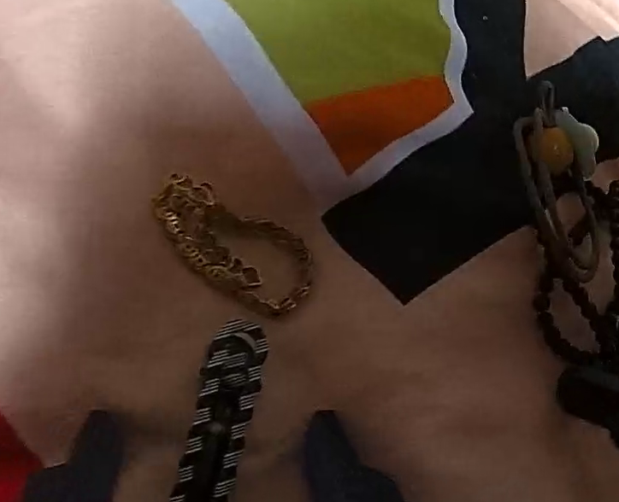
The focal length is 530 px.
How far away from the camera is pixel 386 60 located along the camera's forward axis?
5.93 inches

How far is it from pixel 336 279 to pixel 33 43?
104 mm

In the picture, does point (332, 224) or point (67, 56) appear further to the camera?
point (332, 224)

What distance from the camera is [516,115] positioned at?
16.8cm

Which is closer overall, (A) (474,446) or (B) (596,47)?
(A) (474,446)

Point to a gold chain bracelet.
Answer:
(231, 248)

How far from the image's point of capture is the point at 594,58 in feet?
0.615

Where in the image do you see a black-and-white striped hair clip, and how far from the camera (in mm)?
(218, 440), 113 mm

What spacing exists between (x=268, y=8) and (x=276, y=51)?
0.044ft

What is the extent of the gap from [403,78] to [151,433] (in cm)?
12.2

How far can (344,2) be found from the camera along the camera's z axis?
5.77 inches

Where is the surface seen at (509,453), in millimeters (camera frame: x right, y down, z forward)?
(56, 52, 126)

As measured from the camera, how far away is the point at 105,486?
86mm

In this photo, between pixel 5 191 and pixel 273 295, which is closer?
pixel 5 191

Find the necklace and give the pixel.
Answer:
(597, 278)

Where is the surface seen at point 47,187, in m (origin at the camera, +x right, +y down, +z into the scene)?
(-0.064, -0.017, 0.118)

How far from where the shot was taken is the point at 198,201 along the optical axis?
134mm

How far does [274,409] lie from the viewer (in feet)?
0.402

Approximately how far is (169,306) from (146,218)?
0.92 inches

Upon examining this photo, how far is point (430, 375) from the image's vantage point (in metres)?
0.135
